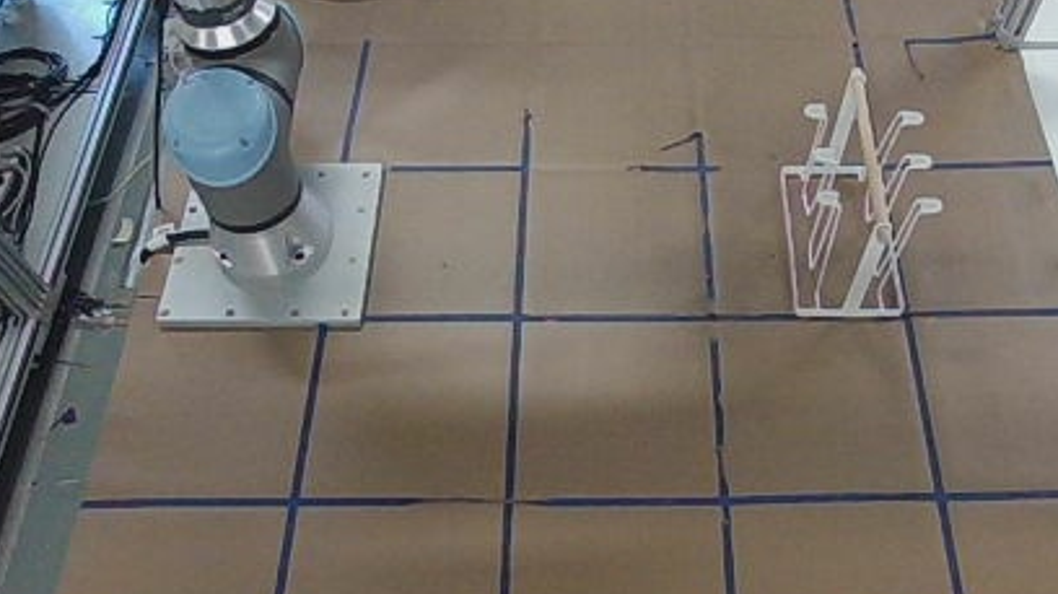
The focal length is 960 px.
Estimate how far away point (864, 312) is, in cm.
117.5
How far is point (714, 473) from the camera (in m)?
1.078
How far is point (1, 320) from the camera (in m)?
1.953
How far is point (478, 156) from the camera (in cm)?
130.7
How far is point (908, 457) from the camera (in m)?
1.084
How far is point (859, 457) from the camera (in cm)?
108.7
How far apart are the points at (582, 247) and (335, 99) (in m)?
0.440
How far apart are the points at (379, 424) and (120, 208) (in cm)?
155.5
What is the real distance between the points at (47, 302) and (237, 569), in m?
1.298
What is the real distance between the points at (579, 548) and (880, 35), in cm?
90.0
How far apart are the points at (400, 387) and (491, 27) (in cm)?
61.7
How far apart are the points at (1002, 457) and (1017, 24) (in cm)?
66.8
